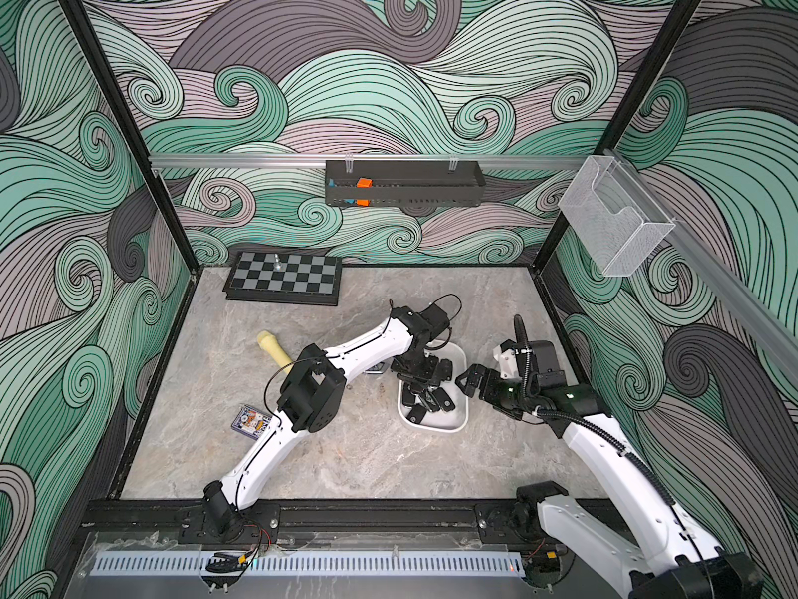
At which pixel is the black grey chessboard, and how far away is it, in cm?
(255, 276), 115.5 cm
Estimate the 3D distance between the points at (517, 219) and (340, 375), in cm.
87.1
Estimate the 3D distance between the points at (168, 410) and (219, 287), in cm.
41.2
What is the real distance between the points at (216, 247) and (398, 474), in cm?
89.9
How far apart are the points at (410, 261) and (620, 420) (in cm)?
72.9
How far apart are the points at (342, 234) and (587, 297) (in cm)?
74.7
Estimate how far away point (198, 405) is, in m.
0.924
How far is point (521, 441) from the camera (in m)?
0.862
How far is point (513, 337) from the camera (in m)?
1.062
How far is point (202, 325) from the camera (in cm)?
108.2
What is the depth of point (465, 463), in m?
0.831
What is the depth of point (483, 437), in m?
0.871
